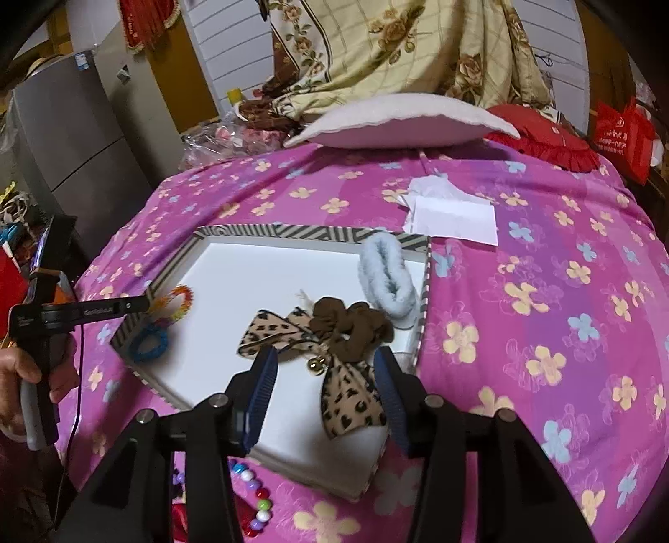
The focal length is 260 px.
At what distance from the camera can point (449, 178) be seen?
0.35m

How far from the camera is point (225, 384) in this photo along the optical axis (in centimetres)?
21.4

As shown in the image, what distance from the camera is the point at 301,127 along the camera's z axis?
759 mm

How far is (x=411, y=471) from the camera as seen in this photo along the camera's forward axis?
133mm

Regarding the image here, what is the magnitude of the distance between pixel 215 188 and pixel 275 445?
60.0cm

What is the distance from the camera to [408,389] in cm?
8.3

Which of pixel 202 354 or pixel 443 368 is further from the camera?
pixel 202 354

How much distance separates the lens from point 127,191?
3.494 feet

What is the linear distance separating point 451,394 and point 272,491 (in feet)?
0.50

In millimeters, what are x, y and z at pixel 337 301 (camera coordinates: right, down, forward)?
(11, 12, 193)

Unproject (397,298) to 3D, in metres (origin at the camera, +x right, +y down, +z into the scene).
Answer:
(0.055, 0.009, 0.183)

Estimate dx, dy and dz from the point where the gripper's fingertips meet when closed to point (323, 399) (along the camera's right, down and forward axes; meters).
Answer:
(0.000, 0.041, 0.034)

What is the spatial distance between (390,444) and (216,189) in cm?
63.1

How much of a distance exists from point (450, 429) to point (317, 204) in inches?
14.68

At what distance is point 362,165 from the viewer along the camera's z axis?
0.46 m

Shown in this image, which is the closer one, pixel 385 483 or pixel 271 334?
pixel 385 483

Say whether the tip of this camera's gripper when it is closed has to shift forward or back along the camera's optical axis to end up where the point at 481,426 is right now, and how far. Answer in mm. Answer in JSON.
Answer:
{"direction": "back", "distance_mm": 67}

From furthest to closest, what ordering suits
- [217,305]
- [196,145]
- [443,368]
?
[196,145]
[217,305]
[443,368]

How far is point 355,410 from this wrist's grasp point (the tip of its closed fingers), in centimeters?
4.8

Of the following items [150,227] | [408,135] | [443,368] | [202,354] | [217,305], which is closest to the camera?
[443,368]

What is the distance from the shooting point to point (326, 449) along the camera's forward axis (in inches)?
6.28

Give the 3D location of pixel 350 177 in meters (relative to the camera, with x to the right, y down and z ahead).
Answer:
(0.050, -0.194, 0.428)

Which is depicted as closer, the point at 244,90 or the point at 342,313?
the point at 342,313

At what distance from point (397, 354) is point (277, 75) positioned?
1001mm

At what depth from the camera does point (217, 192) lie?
55.7cm

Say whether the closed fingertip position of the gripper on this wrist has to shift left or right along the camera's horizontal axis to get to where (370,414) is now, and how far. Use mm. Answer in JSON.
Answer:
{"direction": "right", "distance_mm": 29}

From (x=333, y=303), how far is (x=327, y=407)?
7.6 cm
